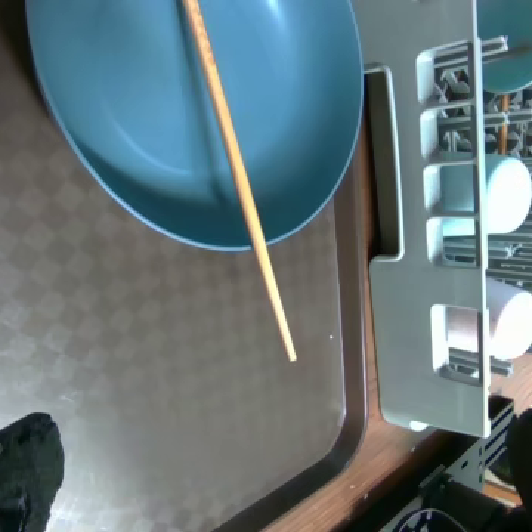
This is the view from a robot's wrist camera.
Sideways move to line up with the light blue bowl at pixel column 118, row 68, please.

86 millimeters left

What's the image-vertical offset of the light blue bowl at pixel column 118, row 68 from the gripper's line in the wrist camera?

55 millimeters up

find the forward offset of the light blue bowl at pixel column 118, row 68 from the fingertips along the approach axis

204 millimeters

